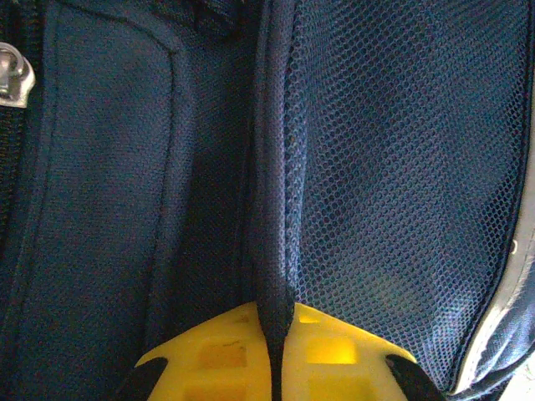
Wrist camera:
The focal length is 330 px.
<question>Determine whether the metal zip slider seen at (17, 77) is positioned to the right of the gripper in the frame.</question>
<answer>no</answer>
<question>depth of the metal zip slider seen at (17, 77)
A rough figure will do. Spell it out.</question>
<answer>ten centimetres</answer>
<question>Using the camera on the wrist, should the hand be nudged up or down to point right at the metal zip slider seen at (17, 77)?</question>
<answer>up</answer>
